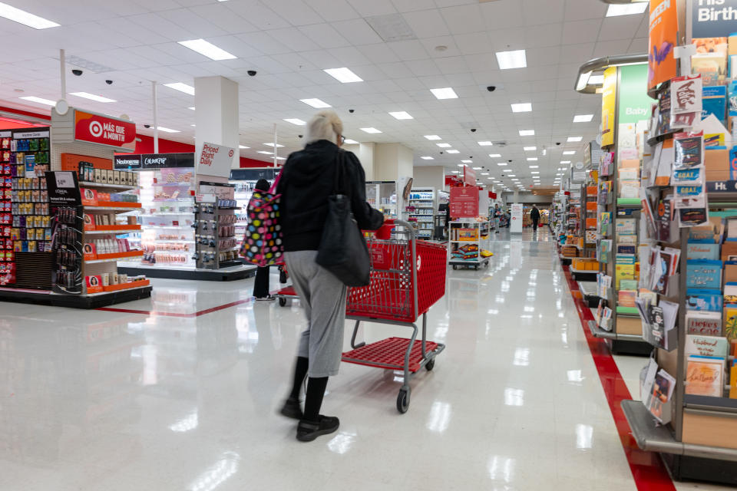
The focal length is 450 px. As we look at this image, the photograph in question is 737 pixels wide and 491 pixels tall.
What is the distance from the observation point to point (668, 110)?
196 centimetres

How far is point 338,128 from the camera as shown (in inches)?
92.1

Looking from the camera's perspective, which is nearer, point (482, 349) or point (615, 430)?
point (615, 430)

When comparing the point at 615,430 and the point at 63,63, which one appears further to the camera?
the point at 63,63

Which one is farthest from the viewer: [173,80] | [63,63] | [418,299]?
[173,80]

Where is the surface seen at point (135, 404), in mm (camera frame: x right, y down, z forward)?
(-1429, 977, 2752)

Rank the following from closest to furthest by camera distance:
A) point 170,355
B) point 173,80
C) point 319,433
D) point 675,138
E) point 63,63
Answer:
point 675,138
point 319,433
point 170,355
point 63,63
point 173,80

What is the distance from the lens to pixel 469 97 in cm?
1084

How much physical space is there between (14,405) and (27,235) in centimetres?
434

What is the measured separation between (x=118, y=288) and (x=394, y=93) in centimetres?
734

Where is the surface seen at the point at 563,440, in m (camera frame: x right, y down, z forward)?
(1.01, 1.01, 2.32)

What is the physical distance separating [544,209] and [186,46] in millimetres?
50818

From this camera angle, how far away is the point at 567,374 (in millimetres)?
3346

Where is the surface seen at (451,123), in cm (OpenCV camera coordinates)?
(253, -374, 1377)

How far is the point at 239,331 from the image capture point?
178 inches

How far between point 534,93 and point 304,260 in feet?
32.3

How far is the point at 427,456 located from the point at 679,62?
6.94 feet

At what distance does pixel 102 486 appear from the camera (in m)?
1.91

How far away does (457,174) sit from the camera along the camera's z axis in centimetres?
2492

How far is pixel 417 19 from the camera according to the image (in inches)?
263

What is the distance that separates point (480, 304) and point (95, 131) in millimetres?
5657

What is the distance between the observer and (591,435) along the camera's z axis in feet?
7.82

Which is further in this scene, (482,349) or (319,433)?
(482,349)
